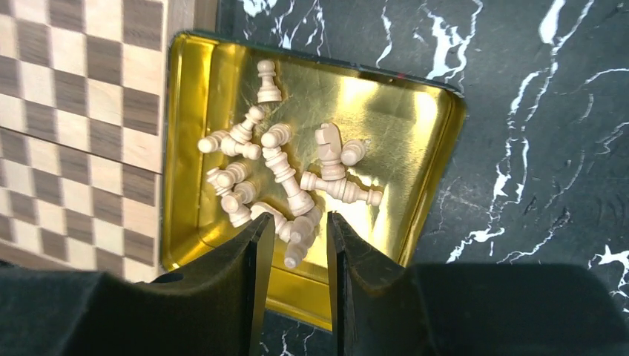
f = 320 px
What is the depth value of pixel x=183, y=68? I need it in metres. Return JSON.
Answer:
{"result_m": 0.193}
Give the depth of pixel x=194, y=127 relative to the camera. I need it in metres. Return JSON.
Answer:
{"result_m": 0.230}
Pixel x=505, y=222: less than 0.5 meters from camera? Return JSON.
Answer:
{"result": true}
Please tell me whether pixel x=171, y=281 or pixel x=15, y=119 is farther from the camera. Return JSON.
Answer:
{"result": "pixel x=15, y=119"}
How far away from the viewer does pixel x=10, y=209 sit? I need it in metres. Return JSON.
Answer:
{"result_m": 0.296}
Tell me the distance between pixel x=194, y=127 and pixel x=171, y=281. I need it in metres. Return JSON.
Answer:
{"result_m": 0.180}
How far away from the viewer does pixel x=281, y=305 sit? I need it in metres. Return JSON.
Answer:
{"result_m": 0.229}
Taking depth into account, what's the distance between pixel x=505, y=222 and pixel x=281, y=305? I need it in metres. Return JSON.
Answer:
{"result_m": 0.168}
